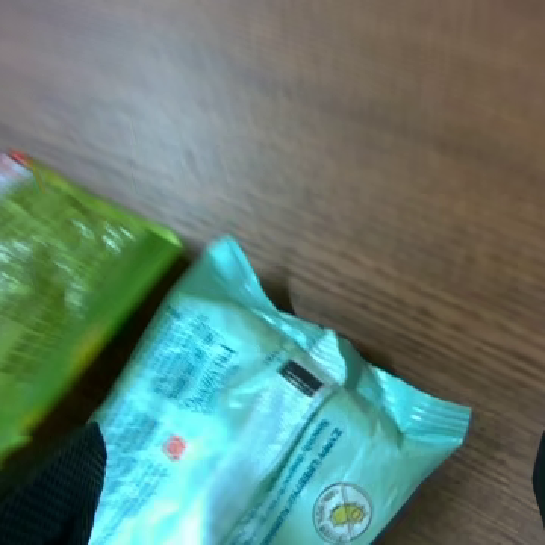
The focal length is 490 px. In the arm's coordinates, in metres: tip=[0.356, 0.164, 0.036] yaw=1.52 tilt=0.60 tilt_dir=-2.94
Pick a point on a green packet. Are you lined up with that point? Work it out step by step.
Green packet: at (274, 444)
Where the gripper would land if it went straight down: (327, 439)
Error right in the picture ~ -0.011 m
Error up in the picture ~ -0.002 m
Picture right, in the arm's axes = (cos(yaw), sin(yaw)) = (cos(1.52), sin(1.52)) = (0.051, 0.999)
Picture up, in the arm's axes = (-sin(yaw), cos(yaw)) = (-0.999, 0.051)
Move = error right * picture right + error up * picture up = -0.011 * (0.051, 0.999) + (-0.002) * (-0.999, 0.051) = (0.001, -0.011) m
Target = tip + move = (0.356, 0.164) + (0.001, -0.011) = (0.357, 0.153) m
Distance to move = sqrt(0.001**2 + (-0.011)**2) = 0.011 m
Lined up (within 0.02 m)? 0.011 < 0.02, so yes
